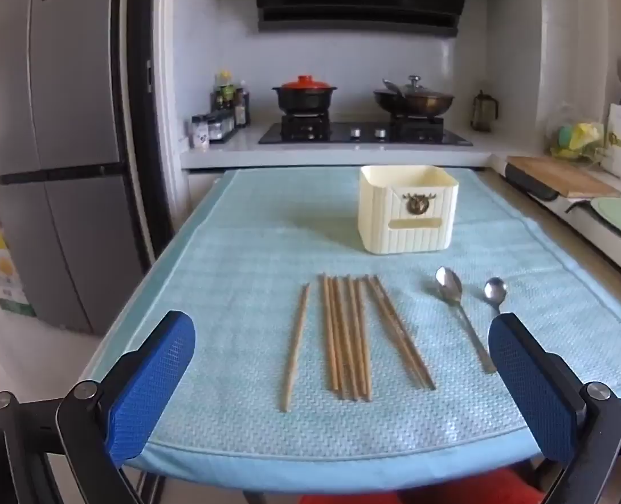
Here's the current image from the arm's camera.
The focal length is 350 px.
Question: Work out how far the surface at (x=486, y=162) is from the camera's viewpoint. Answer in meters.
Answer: 1.028m

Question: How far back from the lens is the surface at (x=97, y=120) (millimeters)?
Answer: 940mm

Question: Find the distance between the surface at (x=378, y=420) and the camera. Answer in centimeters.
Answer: 31.7cm

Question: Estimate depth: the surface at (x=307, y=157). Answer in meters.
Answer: 1.046m

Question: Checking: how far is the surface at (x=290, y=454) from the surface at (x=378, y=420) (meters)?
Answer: 0.091m

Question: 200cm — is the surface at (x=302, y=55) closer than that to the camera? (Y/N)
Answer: Y

